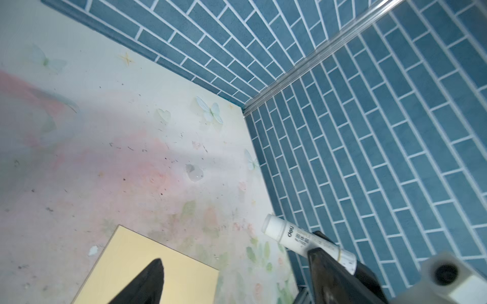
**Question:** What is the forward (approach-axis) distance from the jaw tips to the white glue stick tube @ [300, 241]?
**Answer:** 6.5 cm

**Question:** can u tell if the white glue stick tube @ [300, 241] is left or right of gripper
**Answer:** right

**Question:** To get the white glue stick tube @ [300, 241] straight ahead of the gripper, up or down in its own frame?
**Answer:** down

